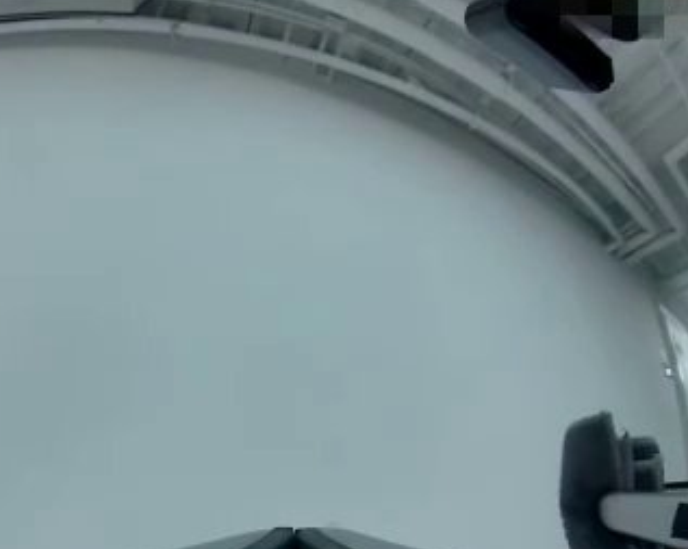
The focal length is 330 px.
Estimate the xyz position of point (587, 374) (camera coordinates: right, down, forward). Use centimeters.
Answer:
(86.4, 29.2, 101.7)

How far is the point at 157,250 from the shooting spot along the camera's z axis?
56.8 cm

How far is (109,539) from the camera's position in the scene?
0.920 feet

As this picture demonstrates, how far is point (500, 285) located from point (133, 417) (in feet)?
3.27

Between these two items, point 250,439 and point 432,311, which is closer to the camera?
point 250,439

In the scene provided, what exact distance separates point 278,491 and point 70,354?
16.20 inches

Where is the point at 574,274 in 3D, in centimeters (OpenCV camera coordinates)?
(95.4, -4.5, 129.5)

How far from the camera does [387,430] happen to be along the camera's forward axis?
57.8cm

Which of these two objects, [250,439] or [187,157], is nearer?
[250,439]

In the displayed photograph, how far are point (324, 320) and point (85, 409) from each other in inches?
17.98

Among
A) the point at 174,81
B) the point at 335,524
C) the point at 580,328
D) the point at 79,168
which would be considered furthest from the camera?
the point at 580,328

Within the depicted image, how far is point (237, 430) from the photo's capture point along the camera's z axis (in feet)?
1.50

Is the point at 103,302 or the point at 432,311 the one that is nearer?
the point at 103,302

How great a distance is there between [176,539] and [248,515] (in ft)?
0.38

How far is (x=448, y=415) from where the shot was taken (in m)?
0.66

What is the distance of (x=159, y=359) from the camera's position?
1.521 ft

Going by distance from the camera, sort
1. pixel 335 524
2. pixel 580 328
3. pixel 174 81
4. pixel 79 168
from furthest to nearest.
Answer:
pixel 580 328, pixel 174 81, pixel 79 168, pixel 335 524

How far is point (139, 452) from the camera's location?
371 mm

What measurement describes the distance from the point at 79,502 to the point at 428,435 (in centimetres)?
64.3

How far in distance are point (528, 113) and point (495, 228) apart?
48.2 centimetres

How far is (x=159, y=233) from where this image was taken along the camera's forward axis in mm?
589

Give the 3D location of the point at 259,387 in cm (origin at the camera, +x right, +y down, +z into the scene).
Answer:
(-14.1, 18.7, 51.4)

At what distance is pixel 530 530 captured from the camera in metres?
0.60
